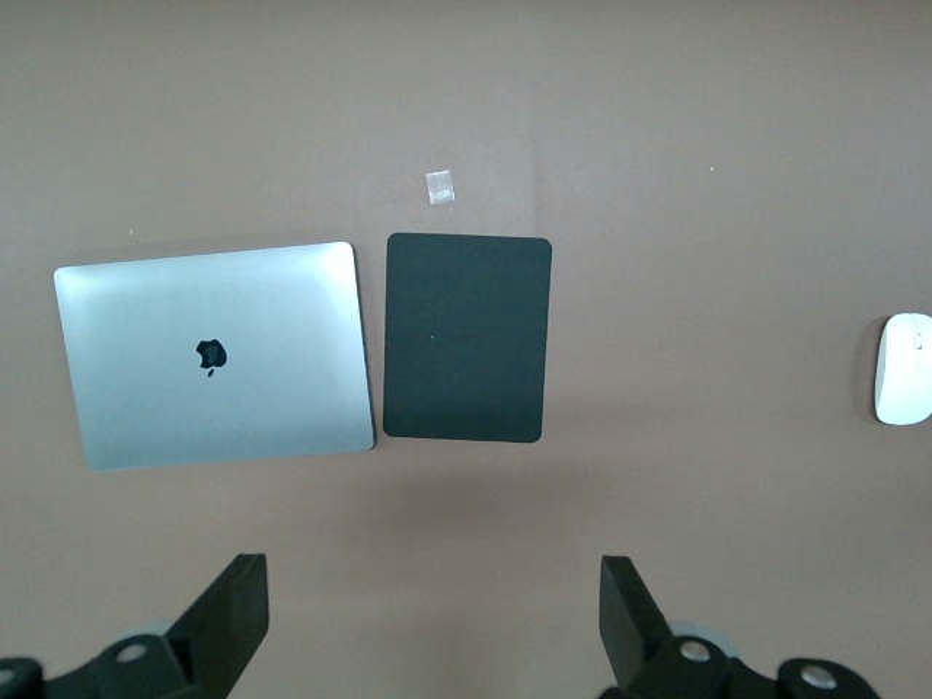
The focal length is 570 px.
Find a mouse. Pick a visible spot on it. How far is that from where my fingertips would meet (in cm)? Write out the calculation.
Where the fingertips would meet: pixel (435, 569), depth ≈ 16.4 cm
Mouse: pixel (905, 357), depth ≈ 55.0 cm
Ahead = object depth − fingertip depth = 55.0 − 16.4 = 38.6 cm
Right of the fingertips ≈ 43.7 cm
Down from the fingertips ≈ -6.1 cm
Distance = √(ahead² + right² + down²) = √(38.6² + 43.7² + (-6.1)²) = 58.6 cm
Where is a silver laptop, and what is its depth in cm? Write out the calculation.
Position in the image: (224, 356)
Edges: (70, 371), (363, 345)
Apparent size = √((363 − 70)² + (371 − 345)²) = 294 px
Physical size ≈ 30.5 cm
Depth = focal length × physical size / apparent size = 570 × 30.5 / 294 = 59.1 cm
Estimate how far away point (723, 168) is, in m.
0.545
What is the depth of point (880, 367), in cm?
55.7
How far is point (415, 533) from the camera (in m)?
0.598
